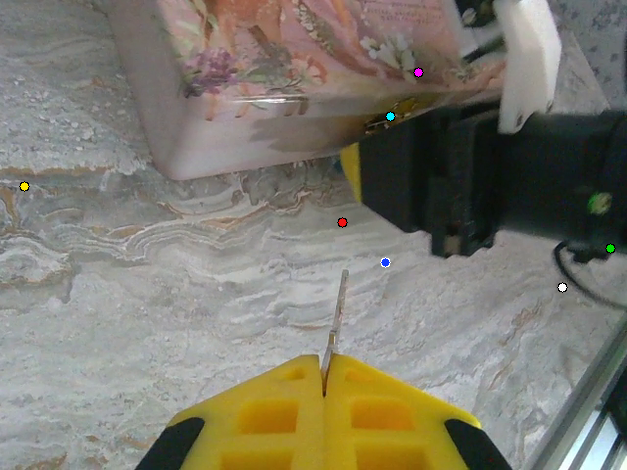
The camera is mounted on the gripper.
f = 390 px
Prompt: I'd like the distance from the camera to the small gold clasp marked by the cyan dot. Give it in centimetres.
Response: 21.9

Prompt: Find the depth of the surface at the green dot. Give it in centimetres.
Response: 14.8

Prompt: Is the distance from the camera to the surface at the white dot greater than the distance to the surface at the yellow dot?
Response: yes

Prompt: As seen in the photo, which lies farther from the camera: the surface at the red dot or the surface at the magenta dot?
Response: surface at the red dot

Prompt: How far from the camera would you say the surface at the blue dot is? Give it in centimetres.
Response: 27.8

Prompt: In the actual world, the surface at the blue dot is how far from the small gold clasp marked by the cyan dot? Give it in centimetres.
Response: 10.6

